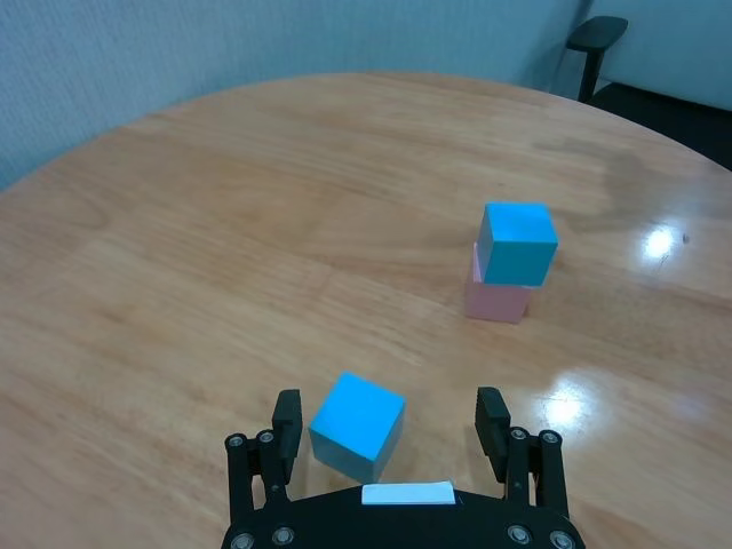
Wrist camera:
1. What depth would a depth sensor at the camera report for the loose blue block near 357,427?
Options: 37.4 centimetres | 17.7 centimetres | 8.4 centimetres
17.7 centimetres
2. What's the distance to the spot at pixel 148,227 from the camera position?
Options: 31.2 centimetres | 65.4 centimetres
31.2 centimetres
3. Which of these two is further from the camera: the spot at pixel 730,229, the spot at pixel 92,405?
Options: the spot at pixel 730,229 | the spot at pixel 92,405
the spot at pixel 730,229
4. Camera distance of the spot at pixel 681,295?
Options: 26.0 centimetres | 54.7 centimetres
26.0 centimetres
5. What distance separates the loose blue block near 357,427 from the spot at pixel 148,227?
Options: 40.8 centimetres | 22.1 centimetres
22.1 centimetres
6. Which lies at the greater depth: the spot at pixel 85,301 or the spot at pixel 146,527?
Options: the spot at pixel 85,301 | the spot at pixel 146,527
the spot at pixel 85,301
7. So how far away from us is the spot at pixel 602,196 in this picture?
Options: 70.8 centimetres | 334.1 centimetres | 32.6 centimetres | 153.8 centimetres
32.6 centimetres
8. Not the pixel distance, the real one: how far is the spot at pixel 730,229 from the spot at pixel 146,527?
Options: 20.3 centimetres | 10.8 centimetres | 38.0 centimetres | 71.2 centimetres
38.0 centimetres
